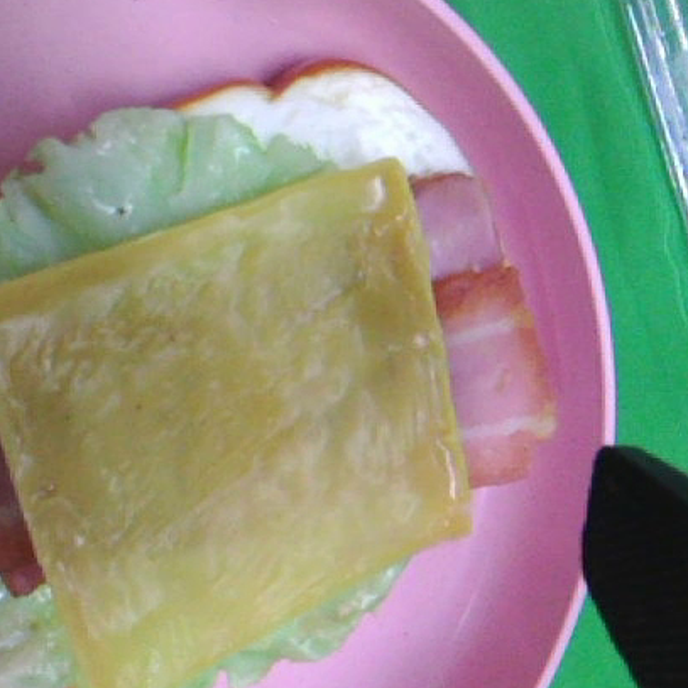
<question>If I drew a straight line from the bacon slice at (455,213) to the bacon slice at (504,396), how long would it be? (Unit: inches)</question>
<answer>1.7 inches</answer>
